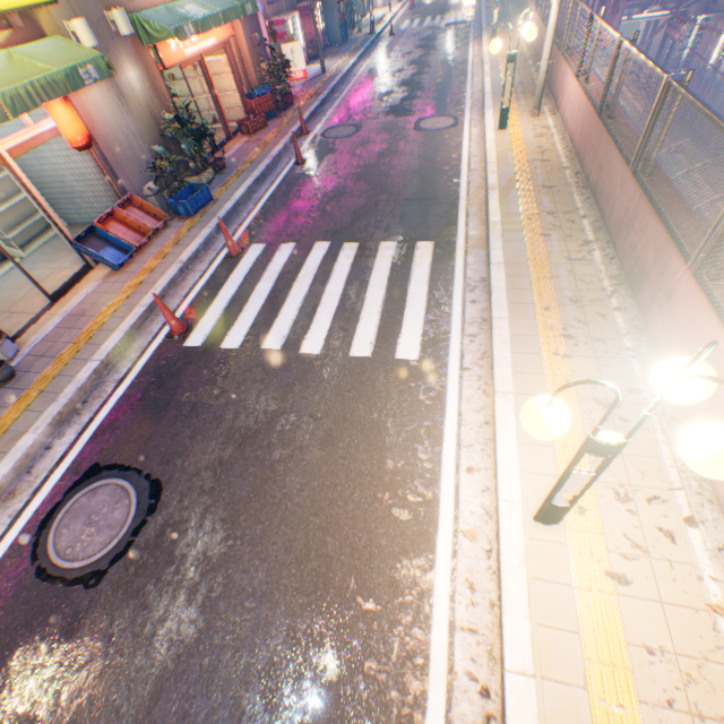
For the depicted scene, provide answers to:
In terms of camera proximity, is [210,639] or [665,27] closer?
[210,639]

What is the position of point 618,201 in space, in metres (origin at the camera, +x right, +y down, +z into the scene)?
(4.23, -2.64, 5.98)

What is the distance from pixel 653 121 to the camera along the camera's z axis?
495cm

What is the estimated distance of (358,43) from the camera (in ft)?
70.9

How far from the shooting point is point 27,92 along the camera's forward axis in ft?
18.9

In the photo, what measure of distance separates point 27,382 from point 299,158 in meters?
8.89

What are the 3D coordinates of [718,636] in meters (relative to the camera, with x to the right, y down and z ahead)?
(2.82, 2.17, 2.87)

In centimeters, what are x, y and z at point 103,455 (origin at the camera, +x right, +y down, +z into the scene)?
(-361, 130, 505)

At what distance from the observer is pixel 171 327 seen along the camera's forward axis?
21.1 ft

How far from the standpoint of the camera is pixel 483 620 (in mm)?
3285

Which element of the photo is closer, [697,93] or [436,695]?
[436,695]

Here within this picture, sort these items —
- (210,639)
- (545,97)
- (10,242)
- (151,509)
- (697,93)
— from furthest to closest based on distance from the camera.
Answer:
1. (697,93)
2. (545,97)
3. (10,242)
4. (151,509)
5. (210,639)

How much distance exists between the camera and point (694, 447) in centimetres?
182

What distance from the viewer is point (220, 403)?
5379 mm

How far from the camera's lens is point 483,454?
4297mm

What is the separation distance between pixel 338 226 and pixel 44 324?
6202 millimetres

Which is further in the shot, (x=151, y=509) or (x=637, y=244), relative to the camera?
(x=637, y=244)

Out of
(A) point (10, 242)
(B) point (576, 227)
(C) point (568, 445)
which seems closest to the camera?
(C) point (568, 445)

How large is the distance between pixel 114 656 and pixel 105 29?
1159 cm

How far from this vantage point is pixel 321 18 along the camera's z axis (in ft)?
69.8

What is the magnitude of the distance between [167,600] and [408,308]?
16.5 feet

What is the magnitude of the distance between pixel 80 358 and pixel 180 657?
5.02 meters

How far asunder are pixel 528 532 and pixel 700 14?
3263cm
